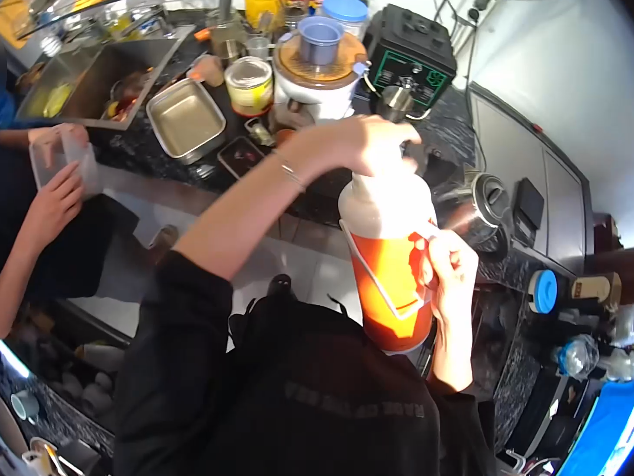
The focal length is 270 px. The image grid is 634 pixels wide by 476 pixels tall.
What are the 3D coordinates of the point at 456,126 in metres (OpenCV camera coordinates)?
(0.429, -0.327, 0.668)

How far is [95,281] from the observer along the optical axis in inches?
20.17

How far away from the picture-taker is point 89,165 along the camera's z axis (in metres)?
0.411

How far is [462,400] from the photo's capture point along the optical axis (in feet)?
0.920

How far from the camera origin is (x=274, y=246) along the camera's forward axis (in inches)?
55.85

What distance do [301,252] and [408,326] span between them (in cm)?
102.6

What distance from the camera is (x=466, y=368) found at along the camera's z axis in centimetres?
30.1

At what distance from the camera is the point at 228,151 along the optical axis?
54.7cm

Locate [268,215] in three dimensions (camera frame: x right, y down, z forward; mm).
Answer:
(-43, -21, 237)

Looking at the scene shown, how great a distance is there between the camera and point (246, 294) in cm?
131.3

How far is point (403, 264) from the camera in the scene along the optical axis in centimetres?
33.2

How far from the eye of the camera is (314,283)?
4.648ft

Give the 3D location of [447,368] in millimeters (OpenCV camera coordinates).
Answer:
(187, 175, 304)
